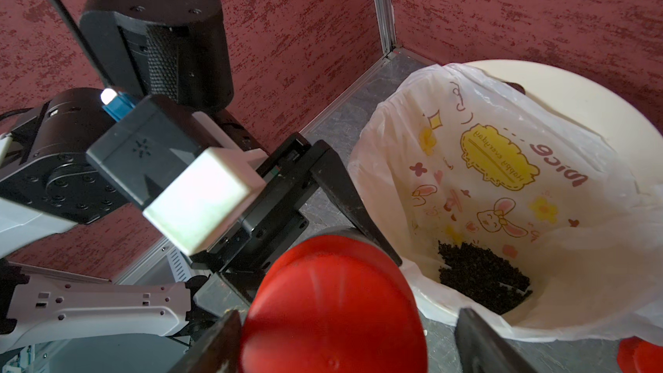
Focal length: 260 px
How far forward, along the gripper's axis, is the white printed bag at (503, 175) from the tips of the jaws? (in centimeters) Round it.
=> 26 cm ahead.
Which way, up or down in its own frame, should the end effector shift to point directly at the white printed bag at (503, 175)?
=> It's down in the gripper's frame.
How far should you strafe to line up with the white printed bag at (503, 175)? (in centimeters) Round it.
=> Approximately 21 cm right.
